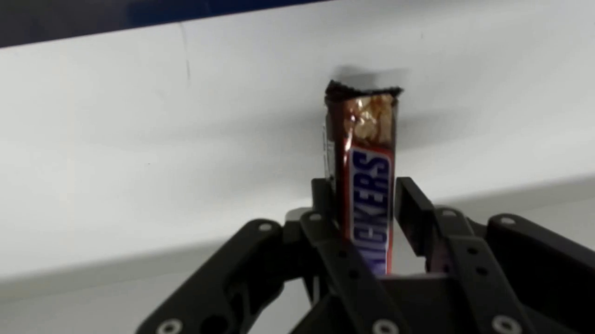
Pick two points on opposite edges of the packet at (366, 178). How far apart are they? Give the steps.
Actual span ≈ 3.1 cm
Opposite edges: (326, 176), (394, 180)
Span in the image = √((394 - 326)² + (180 - 176)²) = 68 px
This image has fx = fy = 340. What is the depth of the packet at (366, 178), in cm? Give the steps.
Distance from the camera = focal length · actual span / span in the image = 340 · 3.1 / 68 = 15.5 cm
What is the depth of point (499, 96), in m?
0.201
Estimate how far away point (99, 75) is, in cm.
13.9
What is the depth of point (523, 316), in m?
0.072
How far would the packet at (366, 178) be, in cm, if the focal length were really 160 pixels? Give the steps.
Distance from the camera = focal length · actual span / span in the image = 160 · 3.1 / 68 = 7.3 cm
